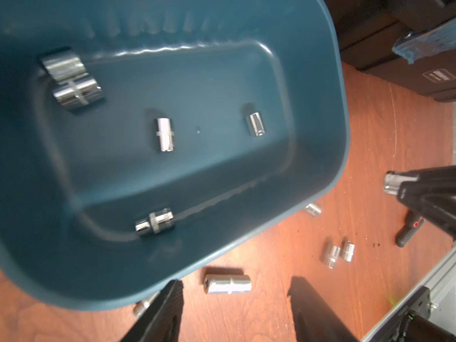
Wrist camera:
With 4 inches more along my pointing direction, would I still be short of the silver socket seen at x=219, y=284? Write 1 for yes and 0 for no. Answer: 0
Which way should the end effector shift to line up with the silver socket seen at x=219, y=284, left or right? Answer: Left
